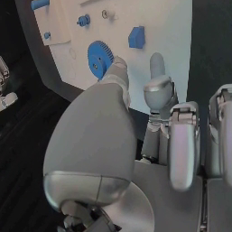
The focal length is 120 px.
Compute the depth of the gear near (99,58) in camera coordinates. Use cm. 18.7
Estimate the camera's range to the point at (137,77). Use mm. 184
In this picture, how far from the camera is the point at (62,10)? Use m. 0.195
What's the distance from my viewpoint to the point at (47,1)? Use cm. 18.5
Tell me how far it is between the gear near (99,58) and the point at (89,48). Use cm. 2.8
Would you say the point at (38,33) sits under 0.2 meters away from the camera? No
